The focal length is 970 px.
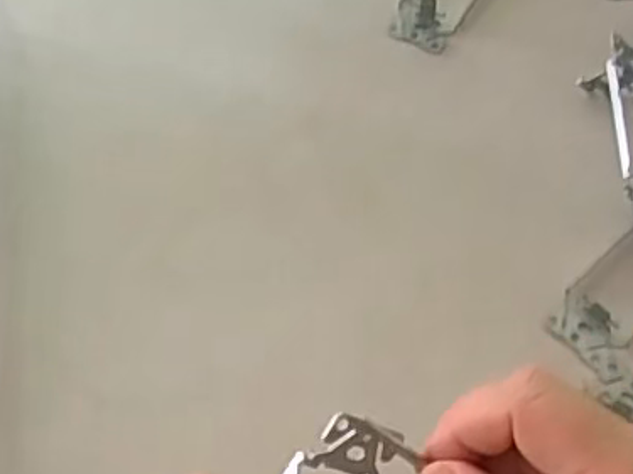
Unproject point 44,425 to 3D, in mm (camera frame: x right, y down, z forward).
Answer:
(-116, 80, 419)

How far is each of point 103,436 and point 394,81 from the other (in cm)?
22.6

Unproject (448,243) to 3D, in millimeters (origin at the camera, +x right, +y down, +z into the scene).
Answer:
(62, 3, 453)

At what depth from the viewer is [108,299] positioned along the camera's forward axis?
0.446m

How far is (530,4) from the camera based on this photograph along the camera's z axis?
1.726ft

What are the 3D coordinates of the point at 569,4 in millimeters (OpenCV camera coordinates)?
(139, -128, 525)

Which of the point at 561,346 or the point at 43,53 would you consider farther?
the point at 43,53

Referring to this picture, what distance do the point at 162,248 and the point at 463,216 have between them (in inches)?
5.62

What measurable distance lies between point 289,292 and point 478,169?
0.362 ft

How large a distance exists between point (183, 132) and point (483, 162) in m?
0.150

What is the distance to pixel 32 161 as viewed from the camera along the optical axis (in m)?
0.469

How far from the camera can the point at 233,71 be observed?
1.658 ft

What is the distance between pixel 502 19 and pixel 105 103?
0.216 meters

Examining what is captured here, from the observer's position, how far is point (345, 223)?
1.516 ft

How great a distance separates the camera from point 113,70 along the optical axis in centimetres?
50.2

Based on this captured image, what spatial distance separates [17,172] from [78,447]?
0.135 metres

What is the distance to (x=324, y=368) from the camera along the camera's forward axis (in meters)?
0.435

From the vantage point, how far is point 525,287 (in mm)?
441

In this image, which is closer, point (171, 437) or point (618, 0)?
point (171, 437)

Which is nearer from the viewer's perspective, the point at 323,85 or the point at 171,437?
the point at 171,437

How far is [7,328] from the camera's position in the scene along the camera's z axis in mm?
432
